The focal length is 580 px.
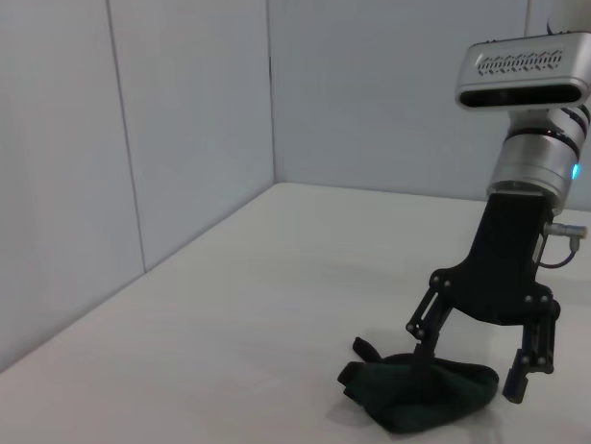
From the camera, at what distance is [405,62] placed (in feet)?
2.944

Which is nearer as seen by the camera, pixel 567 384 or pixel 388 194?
pixel 567 384

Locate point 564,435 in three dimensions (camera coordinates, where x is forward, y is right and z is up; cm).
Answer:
(45.6, 20.8, -16.6)

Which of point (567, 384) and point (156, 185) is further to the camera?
point (156, 185)

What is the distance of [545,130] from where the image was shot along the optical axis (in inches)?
18.67

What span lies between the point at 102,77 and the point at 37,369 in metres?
0.296

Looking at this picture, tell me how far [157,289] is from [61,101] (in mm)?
238

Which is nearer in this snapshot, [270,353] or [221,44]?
[270,353]

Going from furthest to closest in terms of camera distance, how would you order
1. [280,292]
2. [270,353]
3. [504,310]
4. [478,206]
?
[478,206], [280,292], [270,353], [504,310]

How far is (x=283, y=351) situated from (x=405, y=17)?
21.82 inches

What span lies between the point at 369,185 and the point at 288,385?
0.542 metres

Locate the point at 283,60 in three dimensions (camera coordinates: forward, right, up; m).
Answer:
(0.964, -0.019, 0.265)

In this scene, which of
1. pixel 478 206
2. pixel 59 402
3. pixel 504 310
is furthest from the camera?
pixel 478 206

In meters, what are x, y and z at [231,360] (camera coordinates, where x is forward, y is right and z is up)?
(0.553, -0.061, -0.131)

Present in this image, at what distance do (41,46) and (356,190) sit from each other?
59.1cm

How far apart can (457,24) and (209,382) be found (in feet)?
2.035

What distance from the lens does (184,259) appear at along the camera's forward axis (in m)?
0.764

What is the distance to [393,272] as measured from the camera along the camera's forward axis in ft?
2.361

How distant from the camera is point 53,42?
54.5 cm

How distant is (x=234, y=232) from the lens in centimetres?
84.6

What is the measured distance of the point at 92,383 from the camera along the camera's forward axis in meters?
0.524

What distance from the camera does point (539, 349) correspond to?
16.19 inches

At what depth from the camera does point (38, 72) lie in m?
0.535
